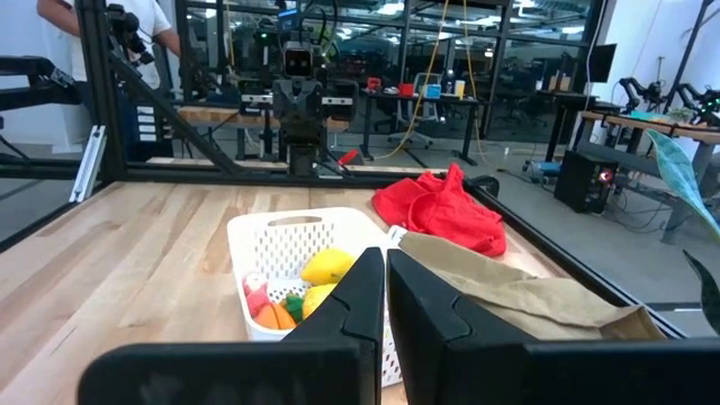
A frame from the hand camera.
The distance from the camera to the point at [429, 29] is 4159 mm.
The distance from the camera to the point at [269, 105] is 610 mm.
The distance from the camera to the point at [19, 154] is 723 mm.
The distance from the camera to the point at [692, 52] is 3510 mm.
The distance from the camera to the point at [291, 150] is 730 mm.
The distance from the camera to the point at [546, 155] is 4668 mm.
